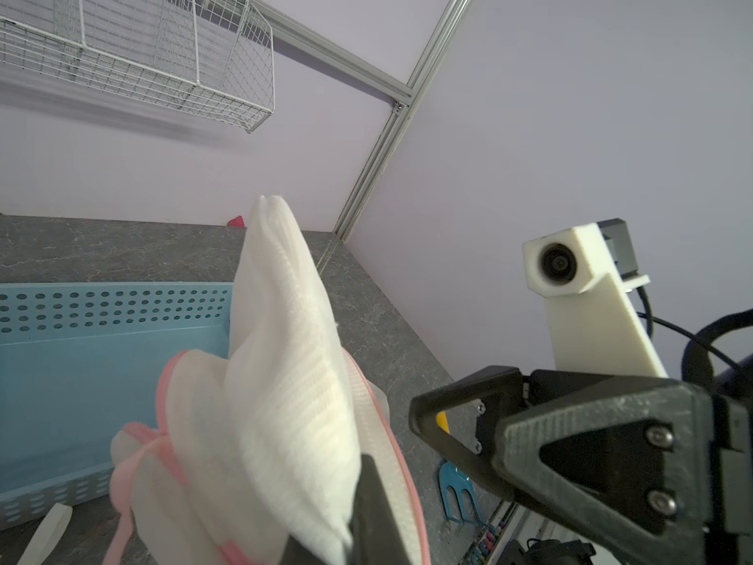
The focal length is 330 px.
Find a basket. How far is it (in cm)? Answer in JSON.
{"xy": [56, 355], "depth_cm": 39.1}
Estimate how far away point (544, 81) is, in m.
0.609
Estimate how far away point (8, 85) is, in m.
0.426
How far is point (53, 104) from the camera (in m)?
0.461
